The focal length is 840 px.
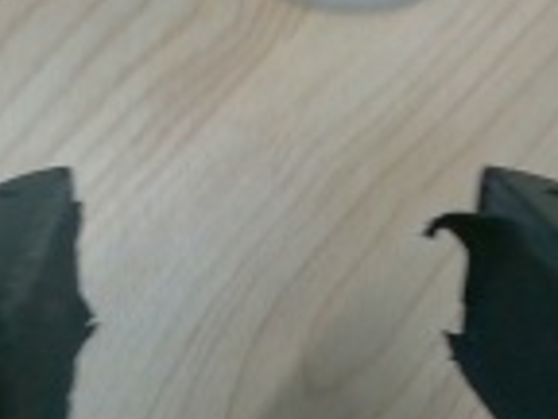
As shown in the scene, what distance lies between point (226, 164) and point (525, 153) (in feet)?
0.170

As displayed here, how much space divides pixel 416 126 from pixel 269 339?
0.151ft

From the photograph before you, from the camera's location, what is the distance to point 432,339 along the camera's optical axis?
5.38 inches

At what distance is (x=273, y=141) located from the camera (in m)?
0.153

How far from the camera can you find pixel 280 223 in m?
0.147

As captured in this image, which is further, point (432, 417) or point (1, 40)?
point (1, 40)

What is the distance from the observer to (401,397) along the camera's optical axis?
0.438 feet

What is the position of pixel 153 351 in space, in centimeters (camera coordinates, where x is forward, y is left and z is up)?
(14.1, 2.1, -2.4)

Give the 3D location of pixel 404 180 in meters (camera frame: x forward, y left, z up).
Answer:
(0.148, -0.021, 0.005)

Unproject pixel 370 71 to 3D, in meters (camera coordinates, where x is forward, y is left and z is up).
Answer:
(0.157, -0.016, 0.025)

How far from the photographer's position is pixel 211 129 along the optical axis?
156mm

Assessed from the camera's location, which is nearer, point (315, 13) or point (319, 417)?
point (319, 417)

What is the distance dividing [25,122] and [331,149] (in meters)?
0.059

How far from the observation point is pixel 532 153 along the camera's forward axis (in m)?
0.148

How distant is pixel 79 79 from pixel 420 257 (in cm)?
7.4

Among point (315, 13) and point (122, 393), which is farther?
point (315, 13)

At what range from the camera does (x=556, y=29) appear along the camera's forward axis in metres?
0.156

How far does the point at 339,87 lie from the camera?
156 mm

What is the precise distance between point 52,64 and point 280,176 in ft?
0.173

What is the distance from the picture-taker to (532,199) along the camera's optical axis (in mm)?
99

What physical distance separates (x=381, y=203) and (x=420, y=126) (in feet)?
0.053
